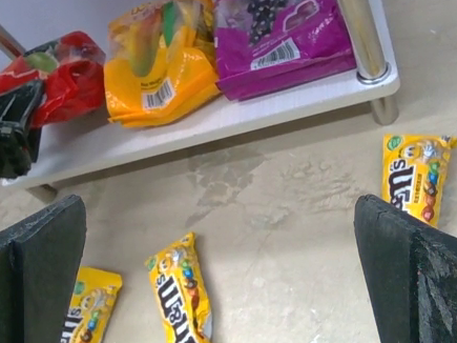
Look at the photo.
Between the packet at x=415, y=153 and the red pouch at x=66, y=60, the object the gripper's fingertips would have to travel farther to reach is the red pouch.
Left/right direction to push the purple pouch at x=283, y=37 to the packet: right.
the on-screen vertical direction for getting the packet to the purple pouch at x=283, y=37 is up
